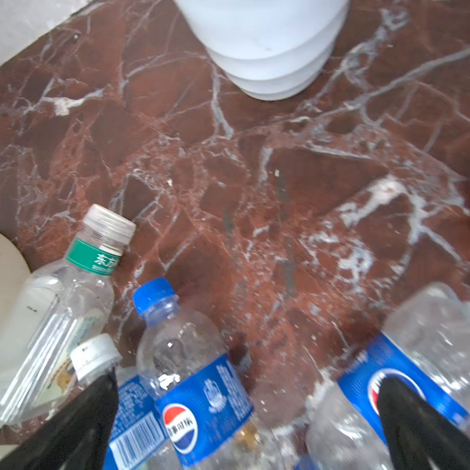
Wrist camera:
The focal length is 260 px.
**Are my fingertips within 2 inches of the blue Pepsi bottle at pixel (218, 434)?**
nope

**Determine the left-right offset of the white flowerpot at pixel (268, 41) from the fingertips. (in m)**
0.017 meters right

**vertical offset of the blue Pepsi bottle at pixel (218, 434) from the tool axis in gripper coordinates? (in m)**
0.082 meters down

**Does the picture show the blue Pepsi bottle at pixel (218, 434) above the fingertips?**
nope

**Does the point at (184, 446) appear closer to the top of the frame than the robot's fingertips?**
nope

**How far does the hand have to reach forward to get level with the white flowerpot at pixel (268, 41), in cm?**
12.8 centimeters

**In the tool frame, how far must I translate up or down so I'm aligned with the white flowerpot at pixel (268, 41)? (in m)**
0.114 meters up

